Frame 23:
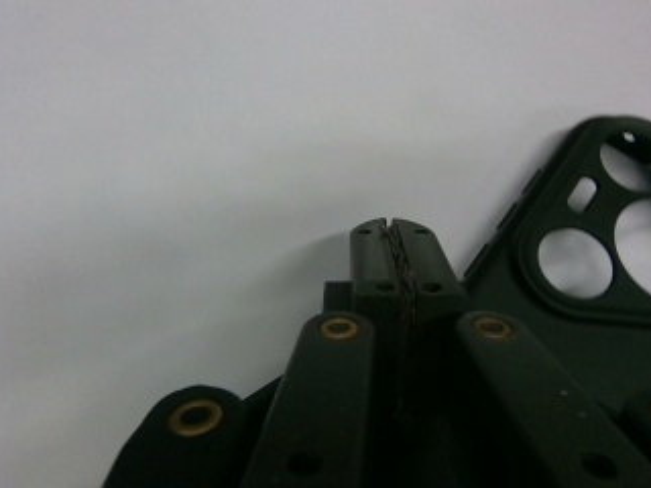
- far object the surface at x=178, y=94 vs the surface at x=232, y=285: the surface at x=178, y=94
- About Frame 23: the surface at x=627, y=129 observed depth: 4.2 in
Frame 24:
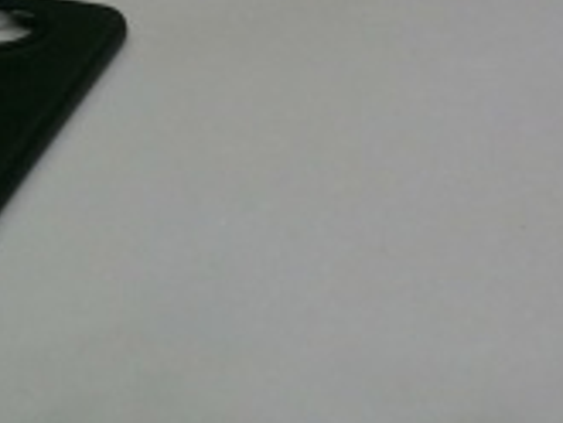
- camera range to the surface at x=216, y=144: 9.8 in
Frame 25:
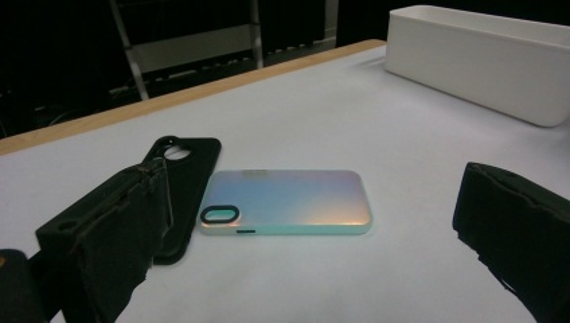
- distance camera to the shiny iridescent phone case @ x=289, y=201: 10.1 in
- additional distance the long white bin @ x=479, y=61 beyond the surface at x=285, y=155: 2.1 in
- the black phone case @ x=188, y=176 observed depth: 11.2 in
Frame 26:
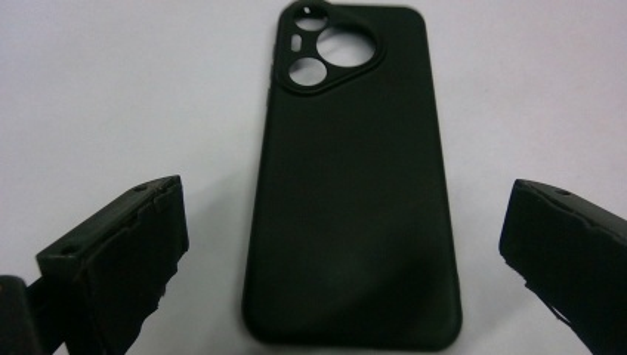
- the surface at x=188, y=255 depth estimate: 4.9 in
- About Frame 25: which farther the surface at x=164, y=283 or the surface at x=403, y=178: the surface at x=403, y=178
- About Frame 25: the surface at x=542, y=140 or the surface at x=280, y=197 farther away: the surface at x=542, y=140
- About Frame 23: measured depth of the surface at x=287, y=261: 4.4 in
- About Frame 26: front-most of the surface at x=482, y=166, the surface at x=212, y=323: the surface at x=212, y=323
